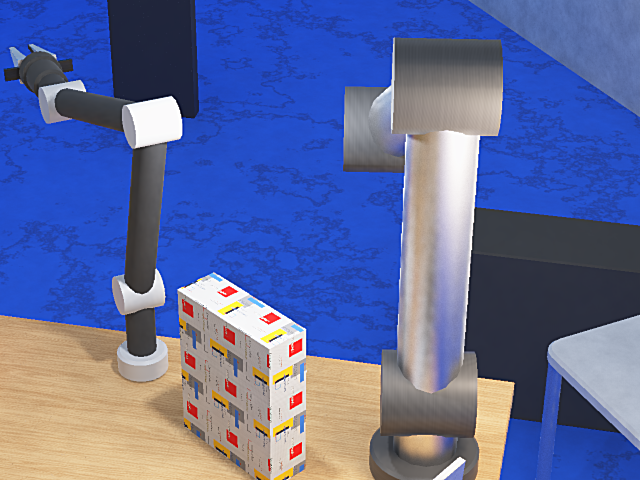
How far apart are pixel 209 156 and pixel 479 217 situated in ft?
4.28

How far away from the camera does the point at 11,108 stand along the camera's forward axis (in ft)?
15.12

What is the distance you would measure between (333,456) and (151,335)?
0.31m

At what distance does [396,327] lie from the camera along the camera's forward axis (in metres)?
3.63

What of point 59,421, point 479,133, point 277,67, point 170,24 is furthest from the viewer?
point 277,67

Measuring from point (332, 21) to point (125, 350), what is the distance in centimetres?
325.1

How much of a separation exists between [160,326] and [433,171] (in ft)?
6.72

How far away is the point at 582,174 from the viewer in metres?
4.29

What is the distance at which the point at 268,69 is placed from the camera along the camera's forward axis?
4.86 m

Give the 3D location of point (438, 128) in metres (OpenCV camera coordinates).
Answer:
(0.128, -0.120, 1.629)

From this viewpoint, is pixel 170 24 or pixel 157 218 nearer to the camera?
pixel 157 218

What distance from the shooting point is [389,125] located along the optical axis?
5.708 feet

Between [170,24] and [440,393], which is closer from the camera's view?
[440,393]

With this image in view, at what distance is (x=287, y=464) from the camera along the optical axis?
189.9 centimetres

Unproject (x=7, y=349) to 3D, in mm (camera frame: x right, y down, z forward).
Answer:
(-445, 156, 2148)

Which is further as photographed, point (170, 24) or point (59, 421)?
point (170, 24)

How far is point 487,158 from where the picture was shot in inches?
171.74

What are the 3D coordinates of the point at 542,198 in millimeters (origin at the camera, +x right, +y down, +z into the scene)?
(614, -115, 4167)

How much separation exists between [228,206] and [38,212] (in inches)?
20.18

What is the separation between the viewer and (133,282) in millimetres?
2002

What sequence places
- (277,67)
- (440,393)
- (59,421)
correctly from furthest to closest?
(277,67) → (59,421) → (440,393)

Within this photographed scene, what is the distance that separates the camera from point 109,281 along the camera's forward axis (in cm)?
379.2

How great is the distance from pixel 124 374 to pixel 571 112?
2799 millimetres
